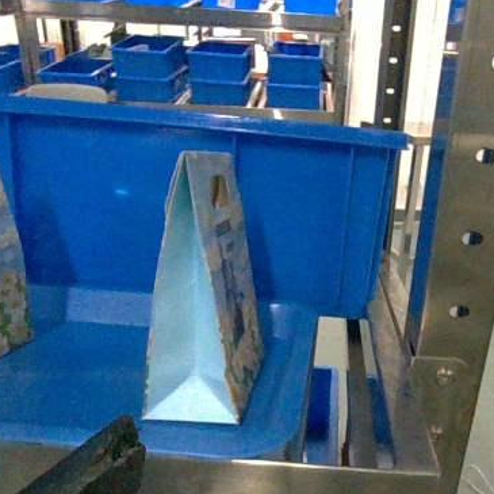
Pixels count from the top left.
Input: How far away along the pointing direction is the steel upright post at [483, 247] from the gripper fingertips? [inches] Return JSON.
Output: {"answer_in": 9.8}
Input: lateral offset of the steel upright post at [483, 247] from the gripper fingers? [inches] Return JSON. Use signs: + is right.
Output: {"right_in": 3.6}
